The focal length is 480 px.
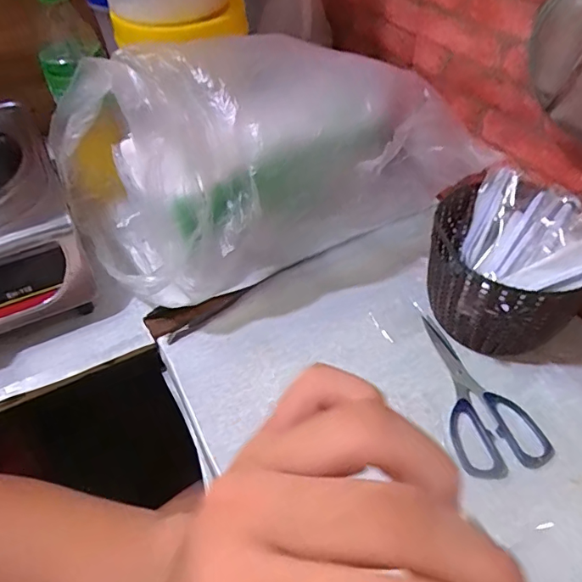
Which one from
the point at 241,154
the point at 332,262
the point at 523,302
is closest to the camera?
the point at 523,302

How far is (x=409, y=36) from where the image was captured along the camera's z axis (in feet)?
1.960

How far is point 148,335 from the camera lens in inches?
20.83

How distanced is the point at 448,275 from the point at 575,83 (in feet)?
0.600

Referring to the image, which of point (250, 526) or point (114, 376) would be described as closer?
point (250, 526)

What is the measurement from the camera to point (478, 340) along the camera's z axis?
490 millimetres

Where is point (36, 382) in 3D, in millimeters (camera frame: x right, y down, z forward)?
(-254, 91, 484)

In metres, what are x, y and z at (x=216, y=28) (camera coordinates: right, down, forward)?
(-0.082, -0.289, 0.533)

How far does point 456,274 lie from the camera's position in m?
0.447

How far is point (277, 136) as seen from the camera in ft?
1.771

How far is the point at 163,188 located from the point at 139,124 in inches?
2.29

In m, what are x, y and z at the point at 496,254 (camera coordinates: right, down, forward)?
(0.208, -0.037, 0.490)

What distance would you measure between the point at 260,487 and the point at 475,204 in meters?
0.454

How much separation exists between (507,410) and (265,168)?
0.329m

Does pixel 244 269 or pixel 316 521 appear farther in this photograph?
pixel 244 269

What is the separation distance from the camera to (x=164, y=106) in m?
0.422

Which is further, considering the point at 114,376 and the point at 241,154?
the point at 114,376

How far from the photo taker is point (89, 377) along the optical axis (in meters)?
0.516

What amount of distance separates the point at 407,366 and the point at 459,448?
95 mm

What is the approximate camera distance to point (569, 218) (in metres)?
0.426

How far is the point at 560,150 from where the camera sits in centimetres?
47.9

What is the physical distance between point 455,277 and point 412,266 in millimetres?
163

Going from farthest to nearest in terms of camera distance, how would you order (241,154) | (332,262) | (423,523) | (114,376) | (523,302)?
(332,262) → (114,376) → (241,154) → (523,302) → (423,523)
